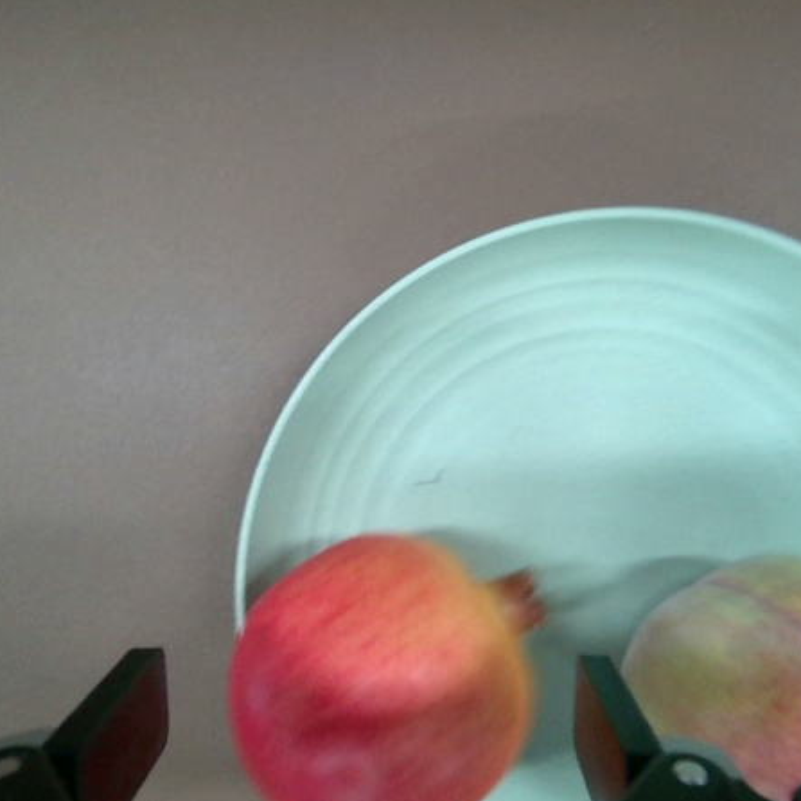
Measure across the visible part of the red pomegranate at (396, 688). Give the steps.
True span ≈ 8.0 cm
Edges: (228, 688), (532, 688)
Span in the image = 532 - 228 = 304 px
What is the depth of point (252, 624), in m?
0.185
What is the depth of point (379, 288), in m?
0.241
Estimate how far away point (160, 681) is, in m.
0.148
